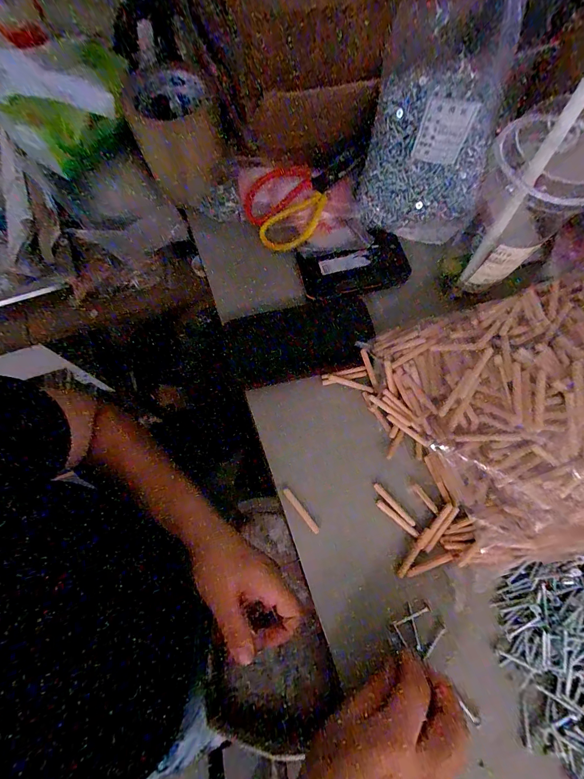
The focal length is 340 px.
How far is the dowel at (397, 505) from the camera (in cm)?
32.1
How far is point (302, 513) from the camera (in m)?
0.317
